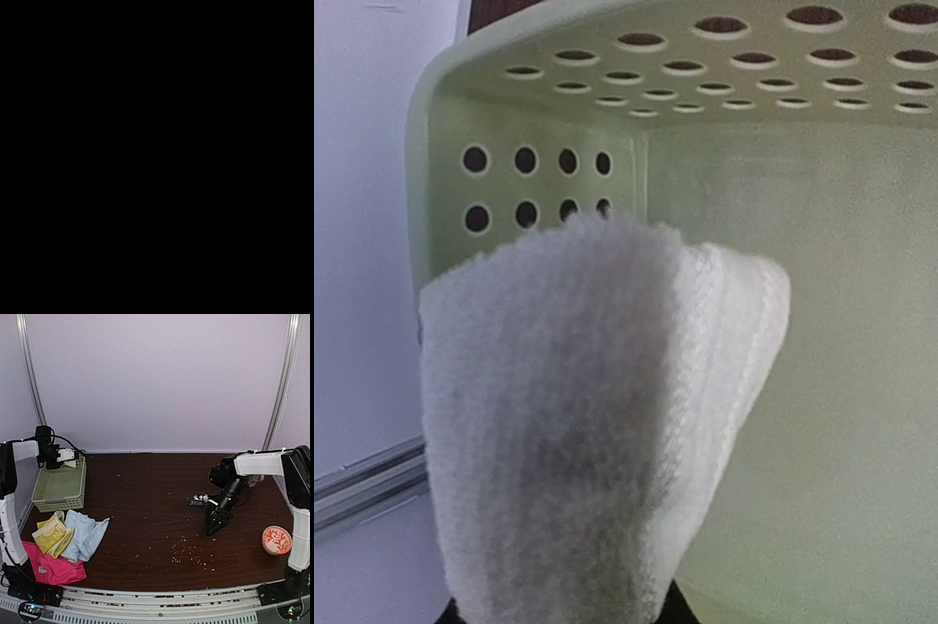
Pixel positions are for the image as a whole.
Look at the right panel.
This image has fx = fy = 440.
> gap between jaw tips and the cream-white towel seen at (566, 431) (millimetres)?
55 mm
